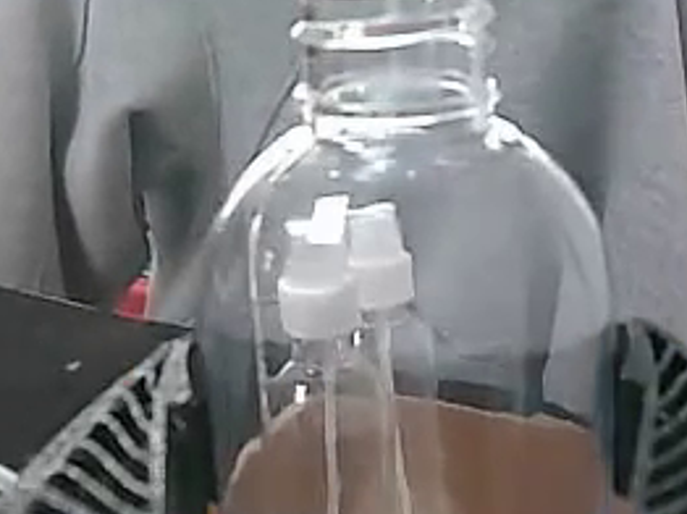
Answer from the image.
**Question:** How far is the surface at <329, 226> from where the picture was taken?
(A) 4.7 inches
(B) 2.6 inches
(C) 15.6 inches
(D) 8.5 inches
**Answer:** A

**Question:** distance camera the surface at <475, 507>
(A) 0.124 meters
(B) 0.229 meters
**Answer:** A

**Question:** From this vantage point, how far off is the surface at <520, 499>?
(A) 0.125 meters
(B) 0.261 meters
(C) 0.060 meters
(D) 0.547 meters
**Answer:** A

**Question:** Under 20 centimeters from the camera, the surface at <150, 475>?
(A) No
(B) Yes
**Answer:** B

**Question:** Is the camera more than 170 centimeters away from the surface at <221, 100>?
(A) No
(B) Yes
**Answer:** A

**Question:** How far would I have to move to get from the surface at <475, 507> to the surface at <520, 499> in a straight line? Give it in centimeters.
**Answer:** 0.5 centimeters

